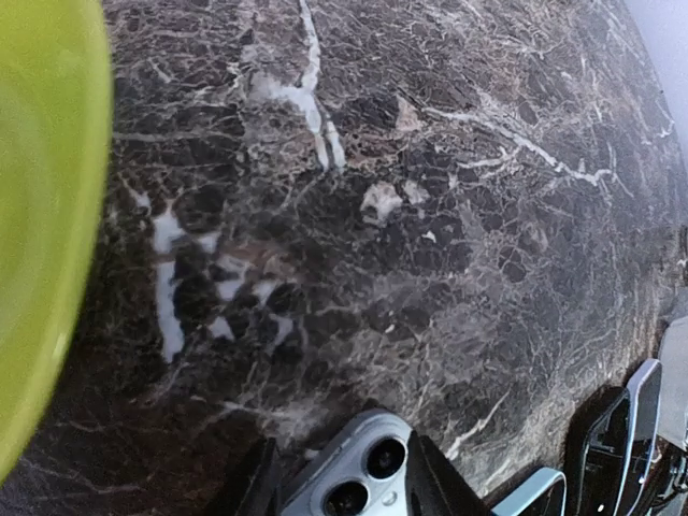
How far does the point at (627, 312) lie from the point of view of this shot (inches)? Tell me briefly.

8 inches from the camera.

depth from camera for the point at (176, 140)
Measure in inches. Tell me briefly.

About 4 inches.

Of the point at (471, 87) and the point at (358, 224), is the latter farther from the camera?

Nope.

